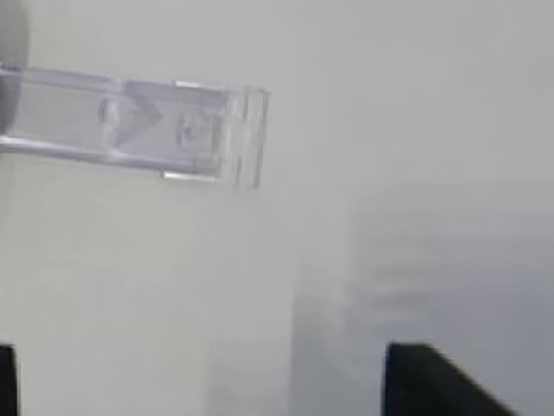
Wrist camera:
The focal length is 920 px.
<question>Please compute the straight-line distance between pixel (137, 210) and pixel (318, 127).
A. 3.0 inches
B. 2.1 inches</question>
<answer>A</answer>
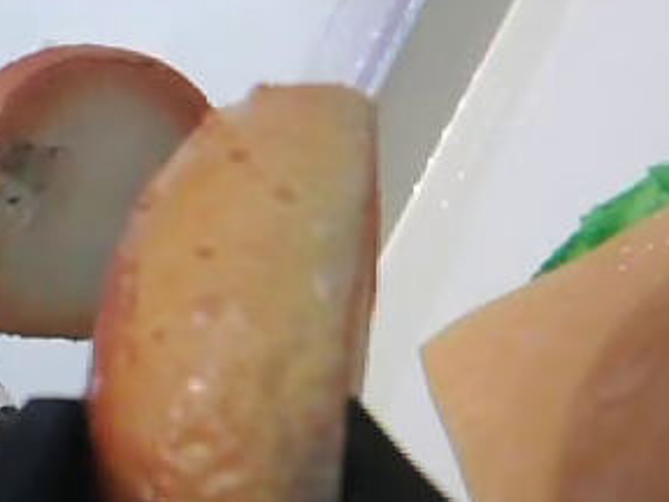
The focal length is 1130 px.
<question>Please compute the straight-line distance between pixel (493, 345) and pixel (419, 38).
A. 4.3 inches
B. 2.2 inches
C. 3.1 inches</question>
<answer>A</answer>
